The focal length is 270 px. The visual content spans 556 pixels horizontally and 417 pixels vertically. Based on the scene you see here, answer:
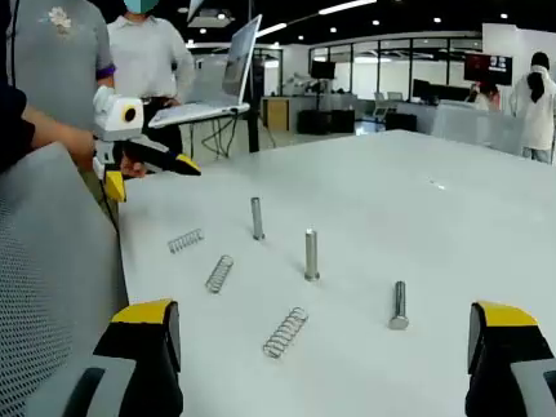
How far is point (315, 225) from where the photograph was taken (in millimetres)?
395

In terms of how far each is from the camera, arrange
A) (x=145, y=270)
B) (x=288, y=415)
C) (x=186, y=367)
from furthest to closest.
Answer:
(x=145, y=270)
(x=186, y=367)
(x=288, y=415)

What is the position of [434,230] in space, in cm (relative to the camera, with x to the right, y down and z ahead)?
(22.6, 3.6, 35.1)

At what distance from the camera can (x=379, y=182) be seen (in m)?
0.54

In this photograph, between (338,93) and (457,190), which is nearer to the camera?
(457,190)

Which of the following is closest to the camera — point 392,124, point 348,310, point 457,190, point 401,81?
point 348,310

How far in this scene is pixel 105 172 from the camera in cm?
31.3

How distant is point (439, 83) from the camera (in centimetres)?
384.5

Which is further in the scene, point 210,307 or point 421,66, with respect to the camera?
point 421,66

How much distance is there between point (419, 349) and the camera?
0.18m

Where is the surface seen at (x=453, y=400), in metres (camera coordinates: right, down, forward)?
(0.120, 0.146, 0.131)

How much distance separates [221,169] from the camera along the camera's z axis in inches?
26.11

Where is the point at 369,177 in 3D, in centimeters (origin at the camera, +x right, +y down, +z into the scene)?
(20.0, -6.7, 57.2)

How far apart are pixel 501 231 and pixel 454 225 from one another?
0.08 metres

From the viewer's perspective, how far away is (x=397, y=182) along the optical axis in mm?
540

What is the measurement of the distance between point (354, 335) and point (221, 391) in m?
0.12

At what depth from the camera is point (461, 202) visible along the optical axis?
42.9cm

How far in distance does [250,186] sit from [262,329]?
35.8cm

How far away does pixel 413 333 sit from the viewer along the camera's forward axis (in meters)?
0.20

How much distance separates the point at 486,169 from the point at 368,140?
0.46 meters

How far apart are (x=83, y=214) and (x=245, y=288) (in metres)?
0.26

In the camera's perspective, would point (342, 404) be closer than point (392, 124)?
Yes

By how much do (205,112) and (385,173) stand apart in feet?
1.51
